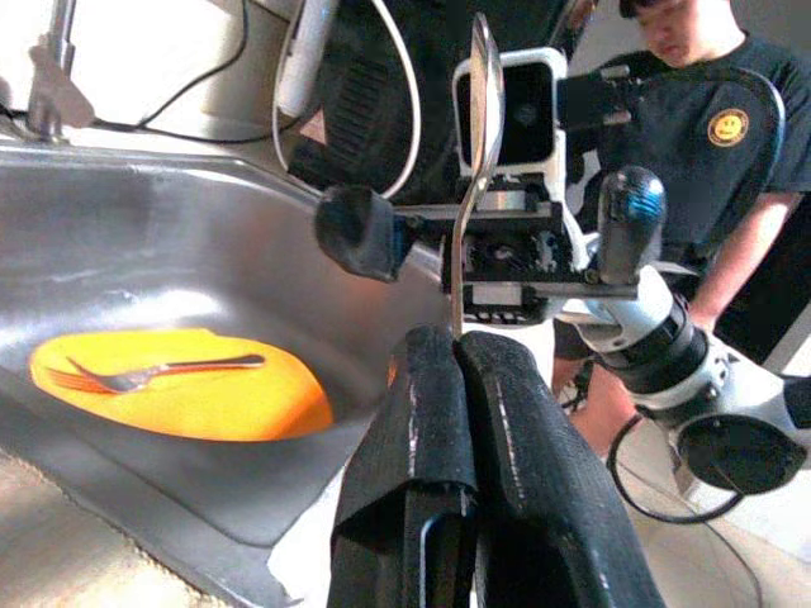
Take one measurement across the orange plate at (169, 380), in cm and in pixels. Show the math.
Real span ≈ 23.9 cm
Edges: (30, 368), (325, 395)
Apparent span = √((325 − 30)² + (395 − 368)²) = 296 px
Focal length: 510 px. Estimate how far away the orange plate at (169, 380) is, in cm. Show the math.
Distance from the camera = focal length × real span / apparent span = 510 × 23.9 / 296 = 41.2 cm
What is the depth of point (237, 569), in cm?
16.4
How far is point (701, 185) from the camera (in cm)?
95.6
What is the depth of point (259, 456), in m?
0.219
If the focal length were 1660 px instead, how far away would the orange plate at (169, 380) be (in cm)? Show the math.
Distance from the camera = focal length × real span / apparent span = 1660 × 23.9 / 296 = 134.0 cm
